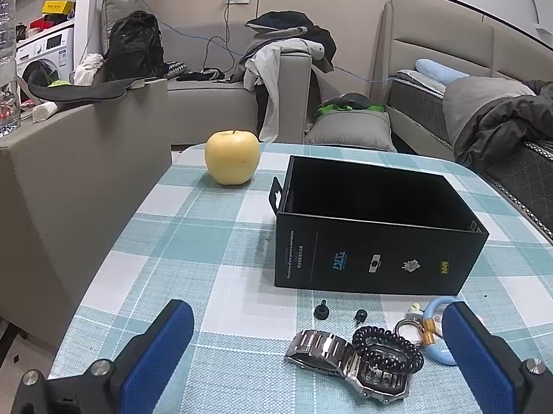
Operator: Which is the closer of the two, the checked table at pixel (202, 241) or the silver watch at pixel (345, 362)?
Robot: The silver watch.
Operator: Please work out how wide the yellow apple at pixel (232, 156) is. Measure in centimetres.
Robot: Just about 7.2cm.
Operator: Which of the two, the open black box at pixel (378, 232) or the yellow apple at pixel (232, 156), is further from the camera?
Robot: I'd go with the yellow apple.
